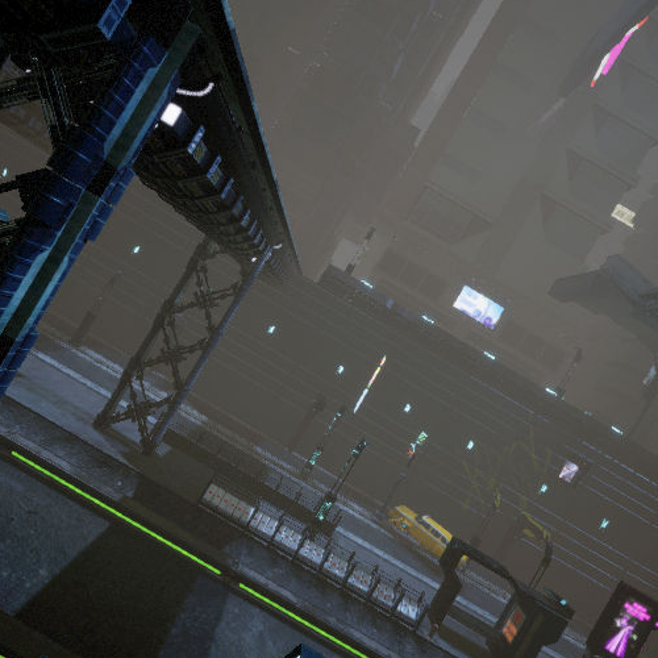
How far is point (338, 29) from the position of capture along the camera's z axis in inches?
1741

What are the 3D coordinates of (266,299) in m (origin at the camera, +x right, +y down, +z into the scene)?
(-4.83, -2.29, 32.40)

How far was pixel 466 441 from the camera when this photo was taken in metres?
32.9

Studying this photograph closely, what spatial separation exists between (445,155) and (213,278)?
1250 inches

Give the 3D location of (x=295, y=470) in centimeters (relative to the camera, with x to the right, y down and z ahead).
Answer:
(-229, 961, 2863)

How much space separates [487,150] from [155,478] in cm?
4776

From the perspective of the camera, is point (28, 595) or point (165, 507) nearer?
point (28, 595)

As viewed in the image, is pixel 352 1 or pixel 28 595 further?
pixel 352 1

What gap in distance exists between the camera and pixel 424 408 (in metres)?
32.9

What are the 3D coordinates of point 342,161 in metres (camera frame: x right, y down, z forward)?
(1.55, -18.99, 47.62)

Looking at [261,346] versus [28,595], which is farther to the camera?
[261,346]

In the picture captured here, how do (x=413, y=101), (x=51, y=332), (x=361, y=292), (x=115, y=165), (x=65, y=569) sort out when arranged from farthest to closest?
(x=413, y=101), (x=361, y=292), (x=51, y=332), (x=65, y=569), (x=115, y=165)

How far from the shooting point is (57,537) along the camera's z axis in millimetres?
13598

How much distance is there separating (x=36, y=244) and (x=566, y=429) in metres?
37.9

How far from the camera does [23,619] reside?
10.6 metres

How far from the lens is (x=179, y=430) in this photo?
79.0 ft

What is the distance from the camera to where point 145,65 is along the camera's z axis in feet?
18.7

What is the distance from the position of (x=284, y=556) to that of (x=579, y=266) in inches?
1824

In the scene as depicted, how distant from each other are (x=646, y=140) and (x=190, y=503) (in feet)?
199

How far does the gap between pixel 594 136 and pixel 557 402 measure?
33838mm

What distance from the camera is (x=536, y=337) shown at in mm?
48402

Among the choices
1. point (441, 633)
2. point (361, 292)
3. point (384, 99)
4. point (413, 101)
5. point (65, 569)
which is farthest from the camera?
point (413, 101)

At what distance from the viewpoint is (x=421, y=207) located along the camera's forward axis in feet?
160
